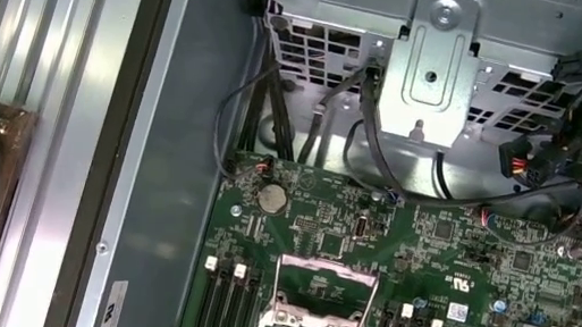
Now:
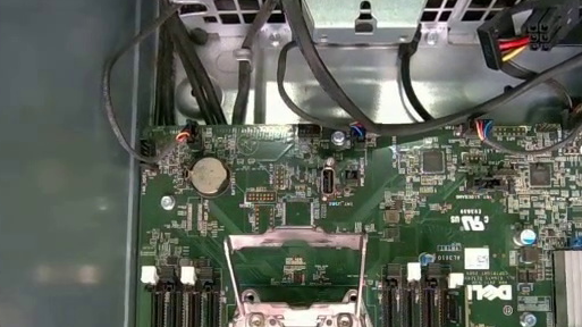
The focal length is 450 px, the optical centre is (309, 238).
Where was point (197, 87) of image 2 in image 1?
[278, 126]
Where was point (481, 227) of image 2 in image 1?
[467, 289]
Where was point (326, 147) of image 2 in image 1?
[365, 198]
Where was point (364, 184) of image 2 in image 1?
[387, 234]
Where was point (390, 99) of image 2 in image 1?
[423, 172]
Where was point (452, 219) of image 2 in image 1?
[446, 278]
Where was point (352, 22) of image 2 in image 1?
[407, 132]
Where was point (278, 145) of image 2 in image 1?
[329, 188]
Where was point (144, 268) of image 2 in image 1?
[210, 257]
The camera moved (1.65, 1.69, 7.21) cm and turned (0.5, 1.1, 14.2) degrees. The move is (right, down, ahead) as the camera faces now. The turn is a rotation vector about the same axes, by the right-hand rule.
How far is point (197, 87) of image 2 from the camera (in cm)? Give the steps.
In image 1: (278, 126)
Lens distortion: small
Corrected for the turn = (278, 126) rotated by (-0.5, -1.1, -14.2) degrees = (243, 142)
Disparity in y = 142 − 87 = 55 px
Pixels from centre = 142 − 238 = -96 px
Depth = (focal length × move down − pixels from centre × move ahead) / disparity = (450 × 1.69 − (-96) × 7.21) / 55 = (760.5 − (-692.16)) / 55 = 1452.66 / 55 = 26.4 cm
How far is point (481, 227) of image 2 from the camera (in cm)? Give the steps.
In image 1: (467, 289)
Lens distortion: small
Corrected for the turn = (467, 289) rotated by (-0.5, -1.1, -14.2) degrees = (466, 254)
Disparity in y = 254 − 227 = 27 px
Pixels from centre = 254 − 238 = 16 px
Depth = (focal length × move down − pixels from centre × move ahead) / disparity = (450 × 1.69 − 16 × 7.21) / 27 = (760.5 − 115.36) / 27 = 645.14 / 27 = 23.9 cm
